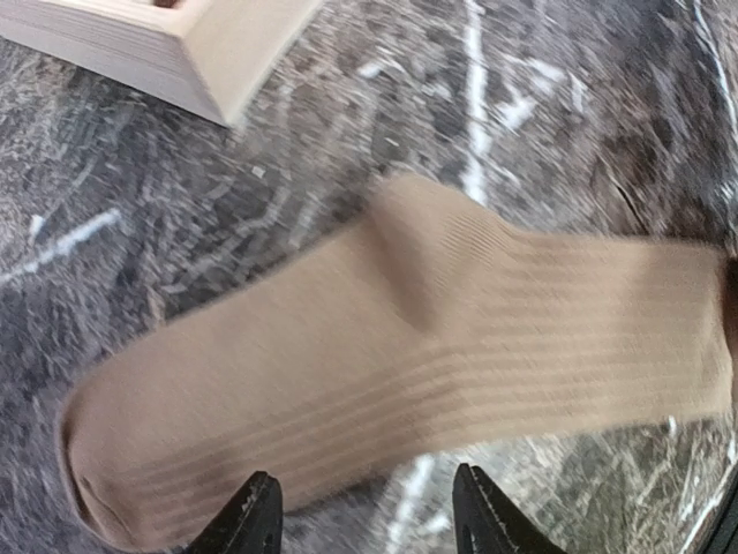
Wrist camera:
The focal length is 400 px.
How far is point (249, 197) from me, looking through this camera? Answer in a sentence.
The camera is 4.9 in from point (249, 197).
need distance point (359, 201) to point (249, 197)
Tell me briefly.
Somewhere around 1.4 in.
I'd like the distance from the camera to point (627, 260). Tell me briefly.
About 5.1 in.
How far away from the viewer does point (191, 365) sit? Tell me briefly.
Roughly 4.6 in from the viewpoint.
